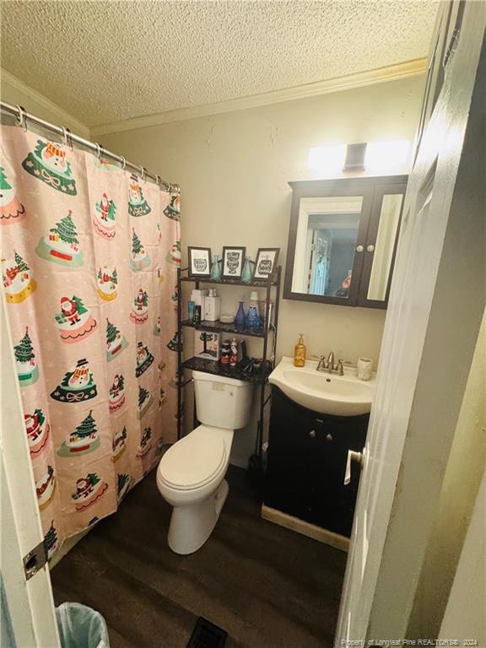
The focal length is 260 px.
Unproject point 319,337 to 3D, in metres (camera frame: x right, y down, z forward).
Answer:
(0.47, 0.09, 1.61)

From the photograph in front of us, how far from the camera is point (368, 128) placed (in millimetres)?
1362

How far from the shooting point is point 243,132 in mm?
1597

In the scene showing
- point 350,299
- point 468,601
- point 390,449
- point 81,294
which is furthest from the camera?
point 350,299

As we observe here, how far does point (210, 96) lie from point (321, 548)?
2.66m

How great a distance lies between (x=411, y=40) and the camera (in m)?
1.13

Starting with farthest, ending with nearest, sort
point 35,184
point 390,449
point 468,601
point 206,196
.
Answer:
point 206,196, point 35,184, point 390,449, point 468,601

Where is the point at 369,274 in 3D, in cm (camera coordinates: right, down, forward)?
(67, -26, 137)

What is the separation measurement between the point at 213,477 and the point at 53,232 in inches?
53.7

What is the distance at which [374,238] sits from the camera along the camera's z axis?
1.35 meters

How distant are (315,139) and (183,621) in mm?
2425

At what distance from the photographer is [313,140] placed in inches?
57.6

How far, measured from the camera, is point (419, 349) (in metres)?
0.26

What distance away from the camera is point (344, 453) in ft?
4.33

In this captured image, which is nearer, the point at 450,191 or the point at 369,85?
the point at 450,191

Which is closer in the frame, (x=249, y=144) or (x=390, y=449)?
(x=390, y=449)

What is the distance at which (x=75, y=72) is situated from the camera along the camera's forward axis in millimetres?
1393

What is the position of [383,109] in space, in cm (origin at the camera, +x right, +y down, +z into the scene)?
(71, -109, 132)

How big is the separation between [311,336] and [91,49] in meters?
1.83

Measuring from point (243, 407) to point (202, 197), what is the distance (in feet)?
4.73

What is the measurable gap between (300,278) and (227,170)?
85cm

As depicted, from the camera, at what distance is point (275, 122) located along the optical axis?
1.52 meters

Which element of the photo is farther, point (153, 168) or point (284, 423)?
point (153, 168)
